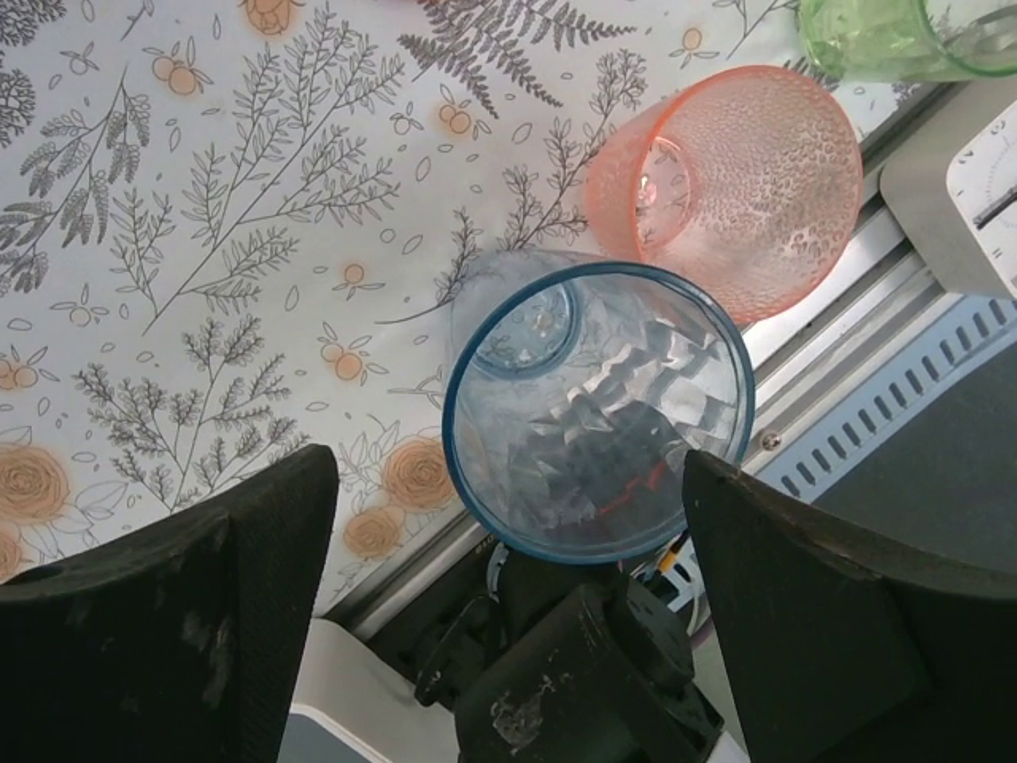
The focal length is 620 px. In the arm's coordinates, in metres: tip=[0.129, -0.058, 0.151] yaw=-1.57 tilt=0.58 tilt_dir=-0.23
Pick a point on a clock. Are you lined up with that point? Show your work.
Clock: pixel (947, 183)
Where the gripper would land: (464, 327)
Gap right in the picture ≈ 0.203 m
Gap up in the picture ≈ 0.064 m
Picture right, in the arm's axes = (cos(yaw), sin(yaw)) = (cos(-1.57), sin(-1.57)) = (0.001, -1.000)
Picture up, in the arm's axes = (-sin(yaw), cos(yaw)) = (1.000, 0.001)
Move = gap right × picture right + gap up × picture up = 0.203 × (0.001, -1.000) + 0.064 × (1.000, 0.001) = (0.064, -0.203) m
Goal = tip + move = (0.129, -0.058) + (0.064, -0.203) = (0.193, -0.261) m
Length of the move = √(0.064² + (-0.203)²) = 0.213 m
Lined up (within 0.02 m)? 0.213 ≥ 0.02, so no
